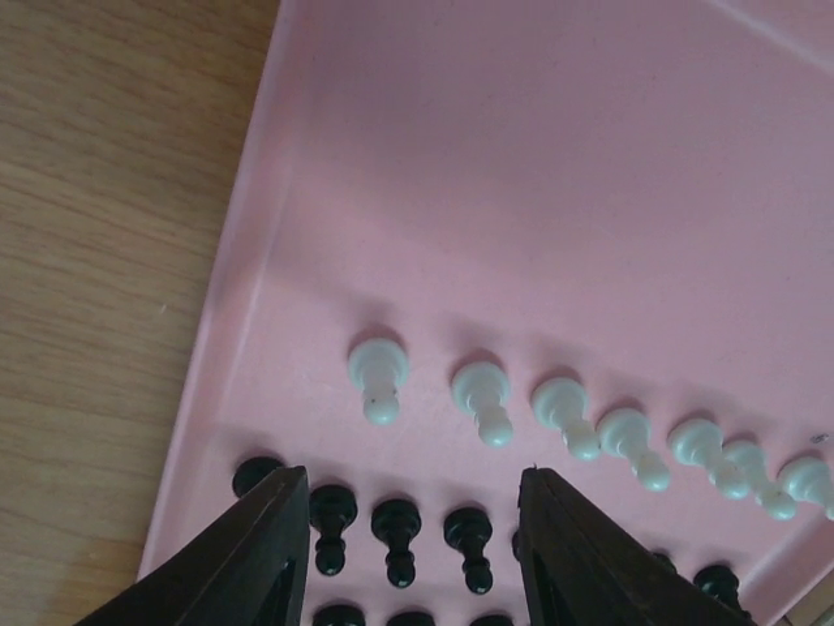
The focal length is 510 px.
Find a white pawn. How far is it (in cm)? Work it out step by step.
Location: (623, 429)
Endpoints: (615, 409), (648, 489)
Apparent span = √((648 - 615)² + (489 - 409)²) = 87 px
True span ≈ 2.4 cm
Depth = focal length · true span / apparent span = 510 · 2.4 / 87 = 14.1 cm
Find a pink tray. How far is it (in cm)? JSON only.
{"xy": [587, 188], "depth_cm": 12.0}
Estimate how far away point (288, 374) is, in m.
0.134
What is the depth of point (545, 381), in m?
0.143
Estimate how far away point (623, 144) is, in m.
0.116
